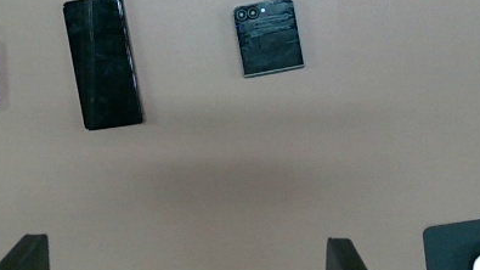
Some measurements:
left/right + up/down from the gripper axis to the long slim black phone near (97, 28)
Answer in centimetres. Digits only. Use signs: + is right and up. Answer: [-13.3, 7.6]
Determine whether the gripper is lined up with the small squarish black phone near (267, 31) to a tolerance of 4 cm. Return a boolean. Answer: false
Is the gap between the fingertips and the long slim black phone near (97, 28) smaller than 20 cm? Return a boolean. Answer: false
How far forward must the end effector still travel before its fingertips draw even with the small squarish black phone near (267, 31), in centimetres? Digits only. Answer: 39.1
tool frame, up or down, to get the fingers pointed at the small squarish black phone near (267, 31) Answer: up
